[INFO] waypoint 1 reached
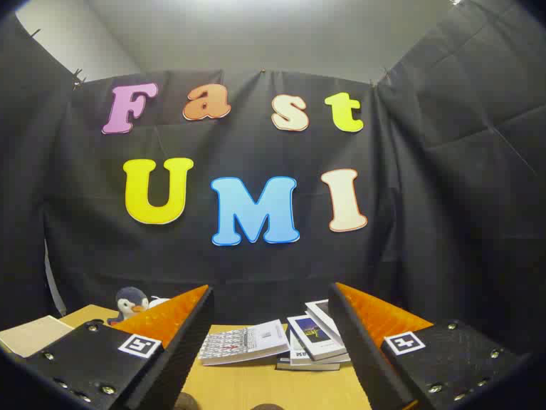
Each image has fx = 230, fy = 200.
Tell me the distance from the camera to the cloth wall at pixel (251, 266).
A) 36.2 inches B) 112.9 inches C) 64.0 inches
A) 36.2 inches
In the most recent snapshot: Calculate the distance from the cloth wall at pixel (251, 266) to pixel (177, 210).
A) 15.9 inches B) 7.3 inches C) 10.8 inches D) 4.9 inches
A) 15.9 inches
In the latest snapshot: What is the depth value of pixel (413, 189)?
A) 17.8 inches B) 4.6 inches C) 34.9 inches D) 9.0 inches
C) 34.9 inches
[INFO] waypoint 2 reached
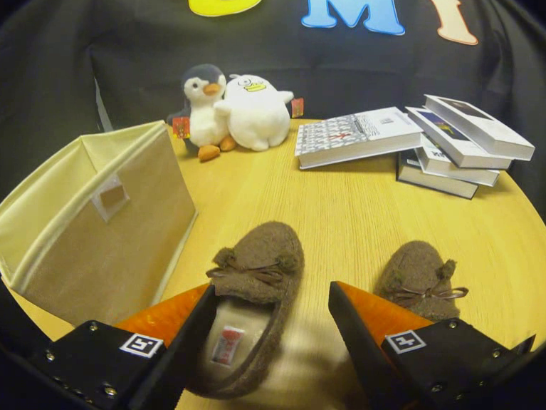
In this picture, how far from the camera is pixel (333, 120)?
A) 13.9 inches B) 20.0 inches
B) 20.0 inches
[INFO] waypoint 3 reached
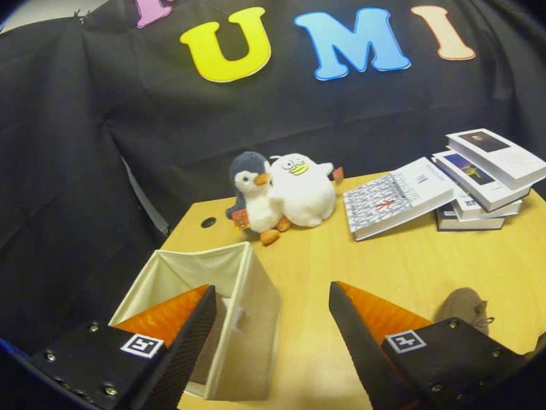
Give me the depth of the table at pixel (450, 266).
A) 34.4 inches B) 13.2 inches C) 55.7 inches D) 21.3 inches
B) 13.2 inches
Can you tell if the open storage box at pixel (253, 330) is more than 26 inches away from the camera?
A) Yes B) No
B) No
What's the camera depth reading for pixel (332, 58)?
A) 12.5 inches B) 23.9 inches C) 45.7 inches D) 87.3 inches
B) 23.9 inches
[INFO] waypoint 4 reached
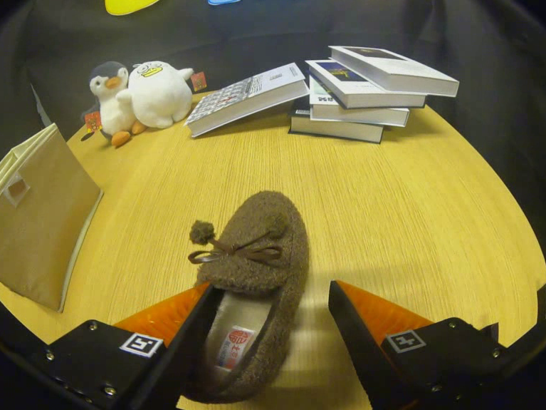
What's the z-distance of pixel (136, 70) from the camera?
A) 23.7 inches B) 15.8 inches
B) 15.8 inches
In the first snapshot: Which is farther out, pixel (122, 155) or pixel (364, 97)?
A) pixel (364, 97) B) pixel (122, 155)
A) pixel (364, 97)
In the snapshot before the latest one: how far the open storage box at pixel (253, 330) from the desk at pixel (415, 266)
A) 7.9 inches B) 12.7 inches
B) 12.7 inches
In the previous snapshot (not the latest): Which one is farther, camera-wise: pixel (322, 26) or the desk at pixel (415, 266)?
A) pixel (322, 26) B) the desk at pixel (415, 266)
A) pixel (322, 26)
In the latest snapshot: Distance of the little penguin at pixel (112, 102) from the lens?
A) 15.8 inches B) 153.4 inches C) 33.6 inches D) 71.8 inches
A) 15.8 inches
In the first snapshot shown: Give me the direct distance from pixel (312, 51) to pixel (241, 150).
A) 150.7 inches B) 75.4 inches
B) 75.4 inches
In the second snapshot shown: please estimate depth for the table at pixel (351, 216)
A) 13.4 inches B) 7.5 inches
A) 13.4 inches
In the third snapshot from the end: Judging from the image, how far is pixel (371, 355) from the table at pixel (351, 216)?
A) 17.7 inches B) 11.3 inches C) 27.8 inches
B) 11.3 inches
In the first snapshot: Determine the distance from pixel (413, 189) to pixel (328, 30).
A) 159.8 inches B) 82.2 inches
B) 82.2 inches
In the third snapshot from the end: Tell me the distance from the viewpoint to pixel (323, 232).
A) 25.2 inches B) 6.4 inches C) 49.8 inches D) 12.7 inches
D) 12.7 inches
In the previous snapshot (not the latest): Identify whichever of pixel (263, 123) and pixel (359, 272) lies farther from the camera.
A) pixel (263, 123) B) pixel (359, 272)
A) pixel (263, 123)
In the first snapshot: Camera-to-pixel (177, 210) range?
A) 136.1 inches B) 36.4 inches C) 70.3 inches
B) 36.4 inches
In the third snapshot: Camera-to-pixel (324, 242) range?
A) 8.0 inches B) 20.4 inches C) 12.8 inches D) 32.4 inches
B) 20.4 inches
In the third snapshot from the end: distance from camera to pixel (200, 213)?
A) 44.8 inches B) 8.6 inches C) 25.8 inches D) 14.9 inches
D) 14.9 inches
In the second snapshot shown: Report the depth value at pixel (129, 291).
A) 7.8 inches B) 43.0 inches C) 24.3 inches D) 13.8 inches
A) 7.8 inches
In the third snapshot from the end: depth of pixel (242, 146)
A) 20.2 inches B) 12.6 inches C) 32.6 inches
A) 20.2 inches
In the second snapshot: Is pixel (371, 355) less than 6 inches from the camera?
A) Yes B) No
A) Yes
